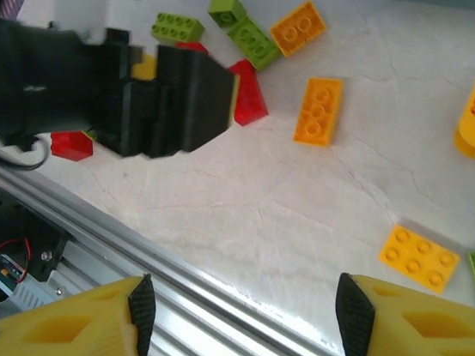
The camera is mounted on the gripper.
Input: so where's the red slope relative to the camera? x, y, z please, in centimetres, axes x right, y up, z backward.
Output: (0.9, 6.6, -34.2)
